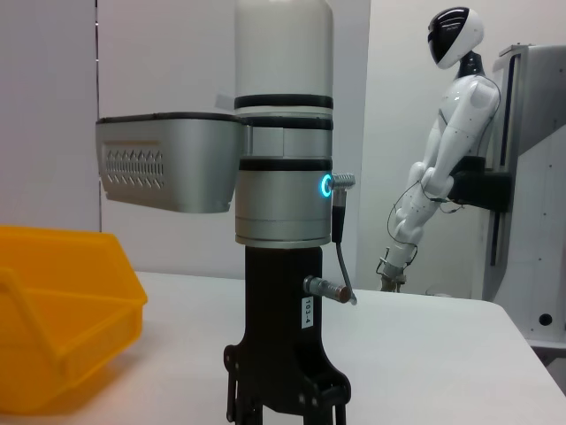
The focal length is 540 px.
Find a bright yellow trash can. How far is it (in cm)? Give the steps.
Location: (61, 310)
Opposite edges: (73, 231), (73, 406)
Size in the image = 406 - 231 = 175 px
Physical size ≈ 16.5 cm
Distance from the camera = focal length * physical size / size in the image = 540 * 16.5 / 175 = 50.9 cm
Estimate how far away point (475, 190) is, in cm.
189.8
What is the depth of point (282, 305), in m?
0.287
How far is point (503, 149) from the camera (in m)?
1.883
